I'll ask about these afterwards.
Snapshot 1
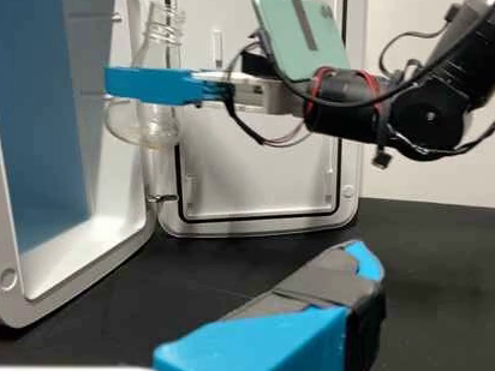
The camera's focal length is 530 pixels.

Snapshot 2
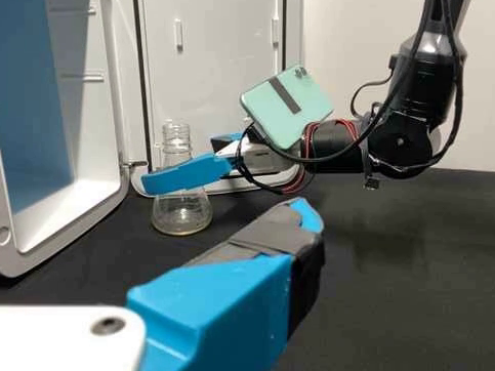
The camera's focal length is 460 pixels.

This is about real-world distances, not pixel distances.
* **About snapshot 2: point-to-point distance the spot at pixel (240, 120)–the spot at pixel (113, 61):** 19.3 cm
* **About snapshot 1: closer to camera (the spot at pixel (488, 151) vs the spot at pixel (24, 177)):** the spot at pixel (24, 177)
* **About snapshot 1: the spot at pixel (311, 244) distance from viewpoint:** 65.2 cm
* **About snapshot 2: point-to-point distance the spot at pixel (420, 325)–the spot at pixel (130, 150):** 42.6 cm
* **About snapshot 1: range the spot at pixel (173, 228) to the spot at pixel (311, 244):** 17.3 cm
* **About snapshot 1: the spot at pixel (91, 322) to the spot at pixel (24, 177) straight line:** 20.2 cm
